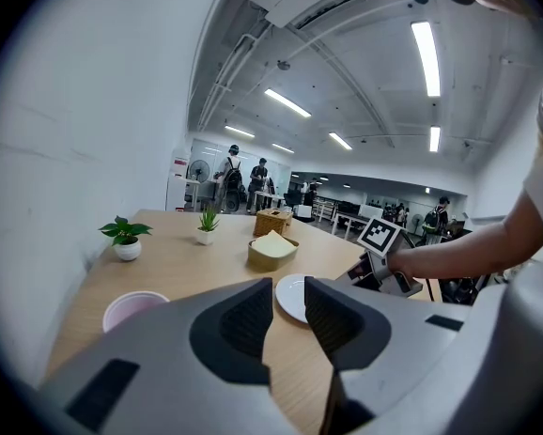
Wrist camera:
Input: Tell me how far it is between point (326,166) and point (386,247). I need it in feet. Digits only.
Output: 17.9
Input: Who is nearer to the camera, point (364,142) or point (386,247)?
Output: point (386,247)
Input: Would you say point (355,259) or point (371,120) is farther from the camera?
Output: point (371,120)
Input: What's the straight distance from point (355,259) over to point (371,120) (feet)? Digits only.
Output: 14.7
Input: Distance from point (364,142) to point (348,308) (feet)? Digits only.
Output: 18.0
